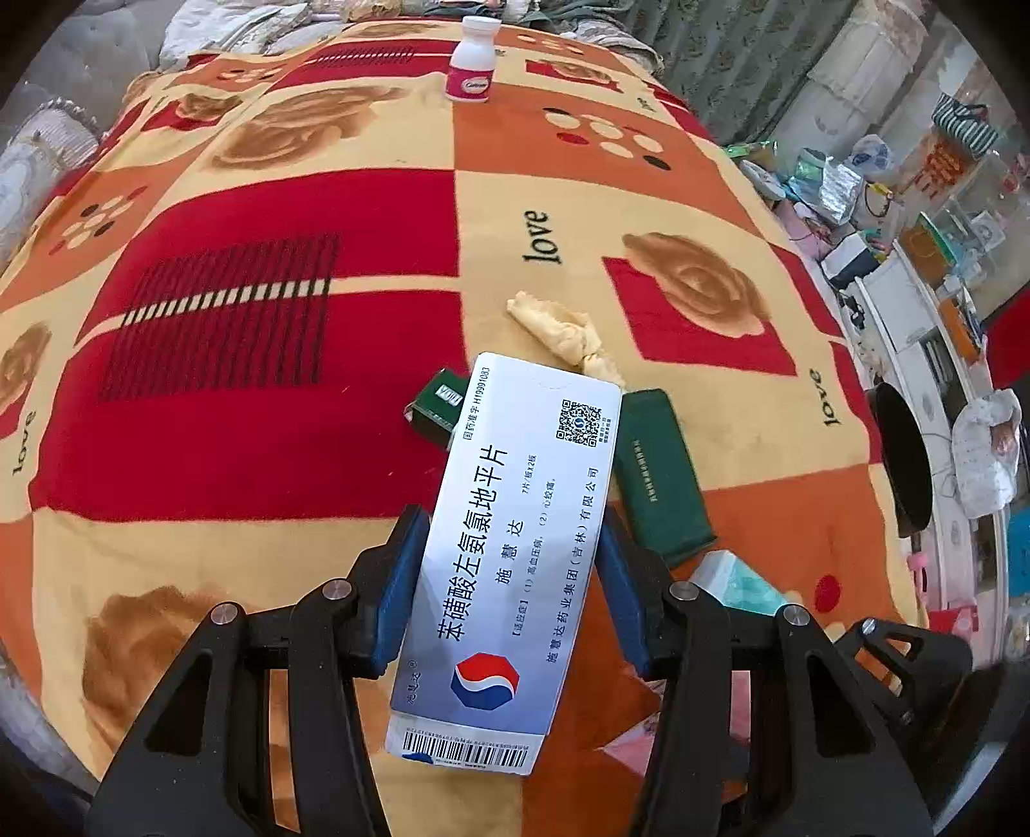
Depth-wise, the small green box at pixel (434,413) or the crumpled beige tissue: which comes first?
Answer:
small green box
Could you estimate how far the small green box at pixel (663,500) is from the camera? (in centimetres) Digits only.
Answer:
18.1
